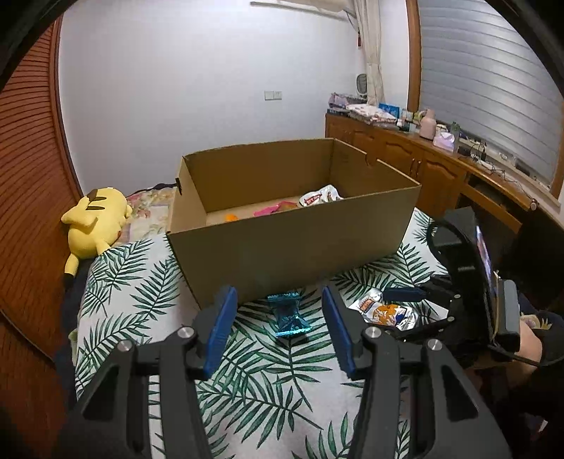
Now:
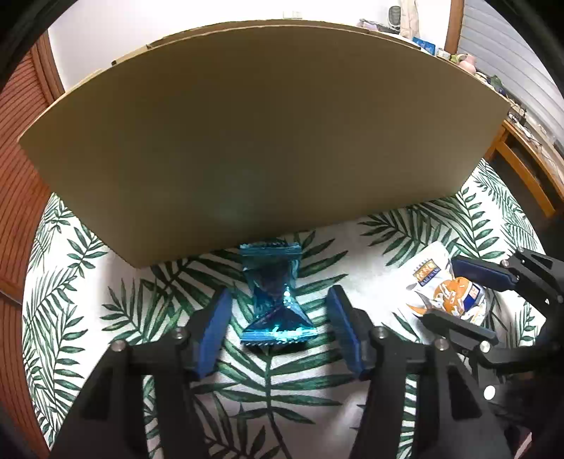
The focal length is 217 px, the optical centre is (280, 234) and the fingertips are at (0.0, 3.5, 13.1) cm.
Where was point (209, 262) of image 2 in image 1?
[250, 306]
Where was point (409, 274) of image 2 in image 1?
[358, 307]
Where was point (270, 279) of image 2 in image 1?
[285, 310]
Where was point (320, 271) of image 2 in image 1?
[310, 306]
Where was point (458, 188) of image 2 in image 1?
[398, 247]
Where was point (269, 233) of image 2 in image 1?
[280, 290]
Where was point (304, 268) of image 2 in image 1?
[302, 305]
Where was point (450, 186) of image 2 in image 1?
[388, 248]
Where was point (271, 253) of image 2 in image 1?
[284, 299]
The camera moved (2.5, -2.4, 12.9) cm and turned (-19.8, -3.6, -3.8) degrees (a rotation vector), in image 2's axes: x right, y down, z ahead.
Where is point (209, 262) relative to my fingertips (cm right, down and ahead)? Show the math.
Match in image 1: (250, 306)
Lens distortion: small
With the camera's turn undone = (250, 306) rotated by (19.8, 3.6, 3.8) degrees = (263, 227)
Disparity in x = 263 − 209 = 54 px
Pixels from centre = 263 − 280 = -17 px
Depth = (focal length × move right − pixels from centre × move ahead) / disparity = (217 × 2.5 − (-17) × 12.9) / 54 = (542.5 − (-219.3)) / 54 = 761.8 / 54 = 14.1 cm
Right of the camera ≈ -4.8 cm
Down from the camera ≈ 1.9 cm
Offset = (right, down, depth) − fingertips = (-4.8, 1.9, 14.1) − (0.0, 3.5, 13.1) = (-4.8, -1.6, 1.0) cm
Would closing now pinch that exact spot? maybe
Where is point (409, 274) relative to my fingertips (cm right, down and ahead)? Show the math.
Match in image 1: (358, 307)
Lens distortion: too large to triangulate
Estimated depth ≈ 12.9 cm
Right of the camera ≈ 8.9 cm
Down from the camera ≈ 2.8 cm
Offset = (right, down, depth) − fingertips = (8.9, 2.8, 12.9) − (0.0, 3.5, 13.1) = (8.9, -0.7, -0.2) cm
Would closing now pinch that exact spot? no
